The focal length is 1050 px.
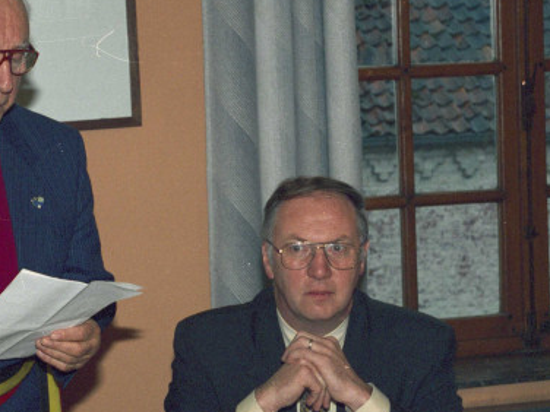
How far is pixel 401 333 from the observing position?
2.39m

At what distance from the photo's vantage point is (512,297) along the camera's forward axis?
3.87 m

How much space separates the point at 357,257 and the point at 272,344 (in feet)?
0.90

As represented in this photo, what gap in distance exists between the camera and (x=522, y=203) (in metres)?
3.84

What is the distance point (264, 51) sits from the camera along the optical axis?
3230 mm

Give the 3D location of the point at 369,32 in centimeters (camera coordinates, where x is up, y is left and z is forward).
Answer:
(61, -33, 373)

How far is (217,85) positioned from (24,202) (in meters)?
1.18

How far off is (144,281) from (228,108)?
1.97 feet

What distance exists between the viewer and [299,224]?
7.80 feet

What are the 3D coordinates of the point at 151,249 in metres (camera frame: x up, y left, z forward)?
(-0.14, 0.39, 3.27)

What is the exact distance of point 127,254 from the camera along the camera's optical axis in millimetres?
3244

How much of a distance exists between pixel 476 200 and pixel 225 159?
1.03m

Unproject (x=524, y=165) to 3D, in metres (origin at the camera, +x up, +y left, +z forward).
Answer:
(0.14, -0.89, 3.83)

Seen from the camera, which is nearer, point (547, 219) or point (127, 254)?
point (127, 254)

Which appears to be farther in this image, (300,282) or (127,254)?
(127,254)

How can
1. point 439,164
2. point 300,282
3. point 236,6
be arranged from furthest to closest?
point 439,164
point 236,6
point 300,282

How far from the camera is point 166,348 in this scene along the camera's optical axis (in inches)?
130

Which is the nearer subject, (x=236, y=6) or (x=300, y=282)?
(x=300, y=282)

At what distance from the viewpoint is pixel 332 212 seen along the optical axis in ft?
7.84

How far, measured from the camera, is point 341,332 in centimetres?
247

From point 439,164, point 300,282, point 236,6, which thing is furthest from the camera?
point 439,164

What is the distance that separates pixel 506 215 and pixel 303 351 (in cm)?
185

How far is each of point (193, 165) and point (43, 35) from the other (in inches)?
24.3
